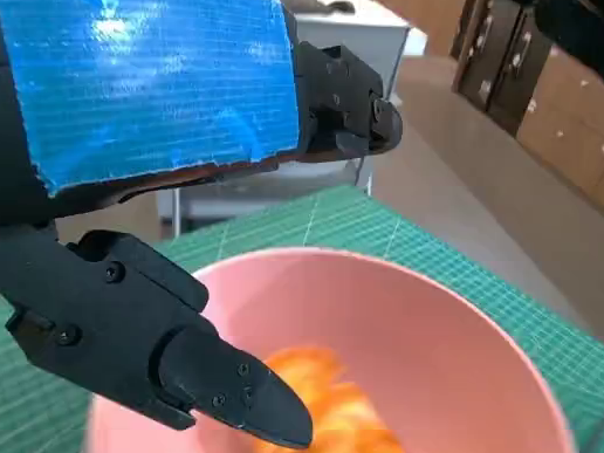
Q1. Quick one: depth of the surface at (542, 258), in meters? Return JSON.
A1. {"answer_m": 1.69}

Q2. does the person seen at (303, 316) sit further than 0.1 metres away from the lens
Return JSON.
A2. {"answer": null}

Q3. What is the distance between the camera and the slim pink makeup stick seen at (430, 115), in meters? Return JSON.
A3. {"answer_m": null}

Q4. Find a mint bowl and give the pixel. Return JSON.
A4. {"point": null}

Q5. How much extra depth does the bowl seen at (439, 341) have over the surface at (131, 423), in meters? Return JSON.
A5. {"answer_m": 0.06}

